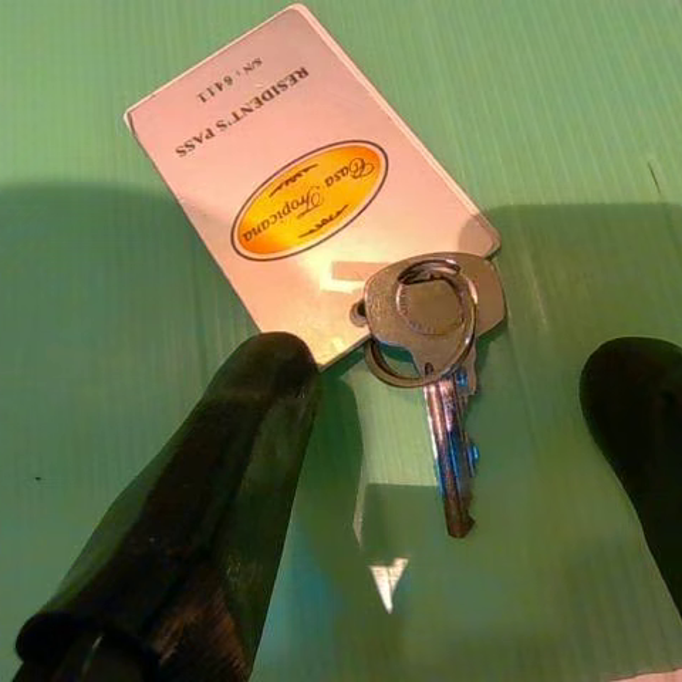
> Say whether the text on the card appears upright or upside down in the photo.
Upside down
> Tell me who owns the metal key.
I can't tell from the photo who owns the key.
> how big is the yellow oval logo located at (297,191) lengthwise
Looks like 3.7 centimeters.
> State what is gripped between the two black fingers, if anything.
Nothing
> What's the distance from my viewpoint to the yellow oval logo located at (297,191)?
It's 12.0 centimeters away.
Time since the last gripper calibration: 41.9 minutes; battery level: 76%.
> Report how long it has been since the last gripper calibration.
It has been 41.9 minutes since the last gripper calibration.
